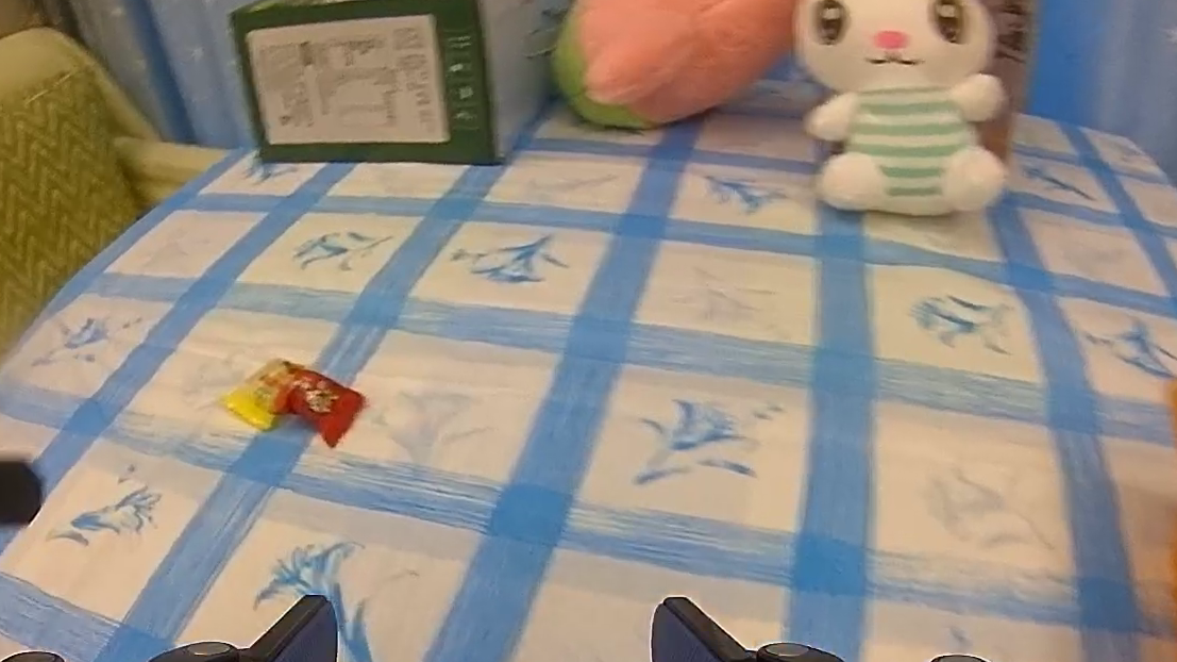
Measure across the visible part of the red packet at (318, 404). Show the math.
Actual size ≈ 3.3 cm
Edge pixels: (287, 385), (351, 424)
Size in the image = √((351 - 287)² + (424 - 385)²) = 75 px
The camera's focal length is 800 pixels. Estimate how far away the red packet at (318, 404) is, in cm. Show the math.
Distance from the camera = focal length × actual size / size in the image = 800 × 3.3 / 75 = 35.2 cm
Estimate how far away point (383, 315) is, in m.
0.411
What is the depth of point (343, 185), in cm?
53.6
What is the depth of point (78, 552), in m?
0.311
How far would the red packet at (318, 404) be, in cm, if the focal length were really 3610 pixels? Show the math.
Distance from the camera = focal length × actual size / size in the image = 3610 × 3.3 / 75 = 158.8 cm
